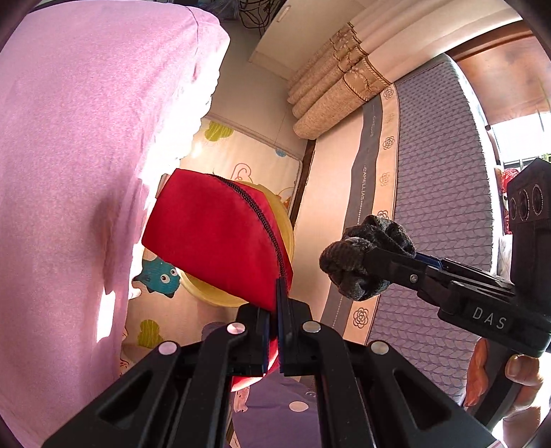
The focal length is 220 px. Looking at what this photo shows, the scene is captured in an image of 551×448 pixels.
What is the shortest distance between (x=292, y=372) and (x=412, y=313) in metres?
0.313

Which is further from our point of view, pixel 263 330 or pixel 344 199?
pixel 344 199

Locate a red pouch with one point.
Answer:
(215, 243)

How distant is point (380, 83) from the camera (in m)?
0.475

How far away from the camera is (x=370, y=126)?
52.9 cm

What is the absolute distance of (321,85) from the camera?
2.100 feet

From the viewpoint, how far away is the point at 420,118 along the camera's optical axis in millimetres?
367

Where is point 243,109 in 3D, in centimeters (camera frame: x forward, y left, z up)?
(82.0, 13.1, 48.0)

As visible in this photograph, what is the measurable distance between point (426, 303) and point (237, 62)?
3.752ft

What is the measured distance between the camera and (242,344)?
2.86 inches

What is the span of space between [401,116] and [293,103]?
0.512 metres

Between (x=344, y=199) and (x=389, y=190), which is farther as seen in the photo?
(x=344, y=199)

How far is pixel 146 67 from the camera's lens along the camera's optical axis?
0.185 metres

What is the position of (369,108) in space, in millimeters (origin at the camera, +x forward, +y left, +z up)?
(552, -284, 350)

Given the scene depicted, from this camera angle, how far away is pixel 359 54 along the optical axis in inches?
18.40

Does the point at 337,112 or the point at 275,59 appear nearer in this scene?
the point at 337,112

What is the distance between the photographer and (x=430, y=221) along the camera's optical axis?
0.301m

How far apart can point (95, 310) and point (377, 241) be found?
32.2 centimetres
